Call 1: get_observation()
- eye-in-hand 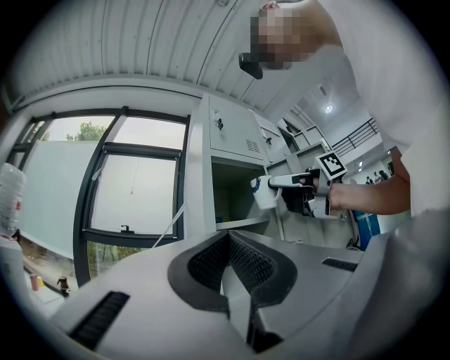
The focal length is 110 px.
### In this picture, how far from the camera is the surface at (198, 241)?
I'd say 8.4 centimeters.

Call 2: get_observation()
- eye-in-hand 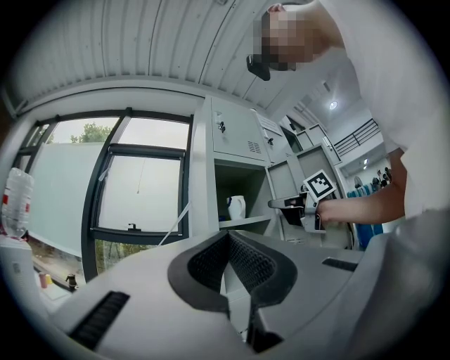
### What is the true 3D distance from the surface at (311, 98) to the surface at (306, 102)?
They're about 29.5 centimeters apart.

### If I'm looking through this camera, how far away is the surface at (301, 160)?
The depth is 36.9 centimeters.

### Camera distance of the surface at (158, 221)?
I'd estimate 78.3 centimeters.

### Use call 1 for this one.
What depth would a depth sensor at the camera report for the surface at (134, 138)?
I'd estimate 94.0 centimeters.

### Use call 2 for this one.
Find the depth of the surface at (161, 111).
Approximately 118.9 centimeters.

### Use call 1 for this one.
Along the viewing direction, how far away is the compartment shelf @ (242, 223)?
35.0 centimeters.

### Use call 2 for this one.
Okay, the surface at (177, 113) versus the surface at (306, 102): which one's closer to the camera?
The surface at (177, 113), I think.

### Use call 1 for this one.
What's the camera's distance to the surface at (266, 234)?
Approximately 40.4 centimeters.

